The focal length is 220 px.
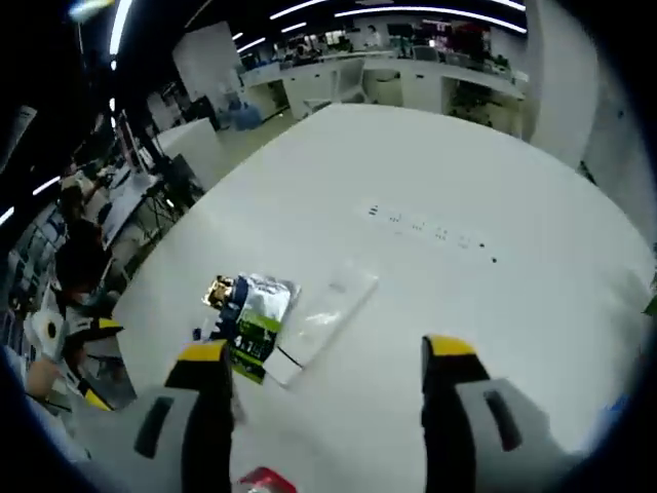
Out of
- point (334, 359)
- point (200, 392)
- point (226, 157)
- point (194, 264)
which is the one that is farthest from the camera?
point (226, 157)

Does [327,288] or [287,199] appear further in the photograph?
[287,199]

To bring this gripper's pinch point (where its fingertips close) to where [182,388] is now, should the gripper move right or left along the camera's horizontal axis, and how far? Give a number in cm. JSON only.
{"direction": "left", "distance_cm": 6.2}

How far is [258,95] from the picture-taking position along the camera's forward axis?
2.696 m

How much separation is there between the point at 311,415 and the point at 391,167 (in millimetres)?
475

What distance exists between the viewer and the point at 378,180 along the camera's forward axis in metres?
0.422

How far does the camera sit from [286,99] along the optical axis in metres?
3.092

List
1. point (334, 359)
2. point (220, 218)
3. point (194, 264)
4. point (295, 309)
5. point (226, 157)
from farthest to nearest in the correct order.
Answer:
point (226, 157)
point (220, 218)
point (194, 264)
point (295, 309)
point (334, 359)

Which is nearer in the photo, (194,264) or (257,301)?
(257,301)

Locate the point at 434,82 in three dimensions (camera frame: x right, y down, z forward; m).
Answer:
(0.948, -1.422, 1.297)

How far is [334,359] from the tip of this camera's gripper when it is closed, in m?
0.141

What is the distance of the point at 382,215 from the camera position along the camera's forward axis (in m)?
0.362

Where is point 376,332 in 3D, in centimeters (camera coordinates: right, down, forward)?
(6.3, 10.9, 25.0)

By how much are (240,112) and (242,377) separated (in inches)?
142.43

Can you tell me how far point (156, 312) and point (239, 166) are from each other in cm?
48.4

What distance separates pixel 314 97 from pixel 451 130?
220.2 cm

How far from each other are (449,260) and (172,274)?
21.22 inches

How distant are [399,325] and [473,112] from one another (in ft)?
10.817

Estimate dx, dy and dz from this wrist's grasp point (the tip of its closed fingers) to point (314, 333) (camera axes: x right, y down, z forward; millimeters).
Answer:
(-27, 60, 138)

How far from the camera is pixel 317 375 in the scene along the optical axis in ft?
0.757

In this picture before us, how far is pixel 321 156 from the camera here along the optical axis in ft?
1.725

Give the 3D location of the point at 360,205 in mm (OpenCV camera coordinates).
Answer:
(63, -72, 386)

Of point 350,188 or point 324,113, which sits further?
point 324,113

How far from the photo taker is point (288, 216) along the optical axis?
1.350 feet

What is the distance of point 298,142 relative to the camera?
0.615 meters

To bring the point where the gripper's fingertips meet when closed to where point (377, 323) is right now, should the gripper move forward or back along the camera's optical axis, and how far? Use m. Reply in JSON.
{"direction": "forward", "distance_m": 0.129}

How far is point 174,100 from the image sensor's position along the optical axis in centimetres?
297.5
